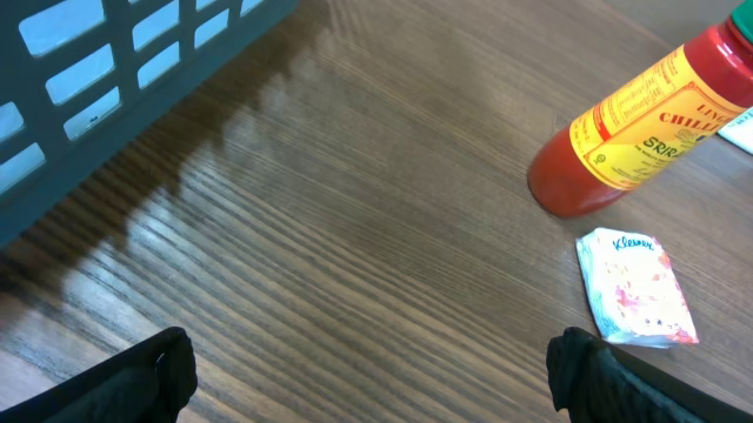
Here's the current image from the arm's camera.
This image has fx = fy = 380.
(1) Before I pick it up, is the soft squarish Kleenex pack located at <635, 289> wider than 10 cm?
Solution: no
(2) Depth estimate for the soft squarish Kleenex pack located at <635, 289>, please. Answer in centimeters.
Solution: 24.0 cm
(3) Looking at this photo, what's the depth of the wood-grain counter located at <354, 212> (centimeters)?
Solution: 22.9 cm
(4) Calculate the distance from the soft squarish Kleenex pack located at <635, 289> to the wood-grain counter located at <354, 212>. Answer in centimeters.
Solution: 18.4 cm
